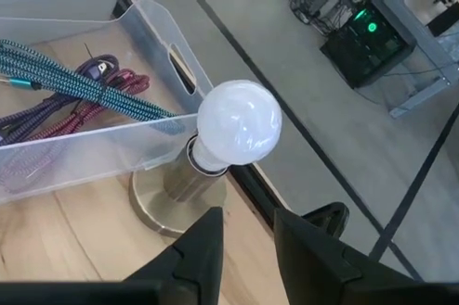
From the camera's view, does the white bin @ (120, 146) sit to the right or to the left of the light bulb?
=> left
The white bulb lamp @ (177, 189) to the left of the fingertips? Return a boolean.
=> True
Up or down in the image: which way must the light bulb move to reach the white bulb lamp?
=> down
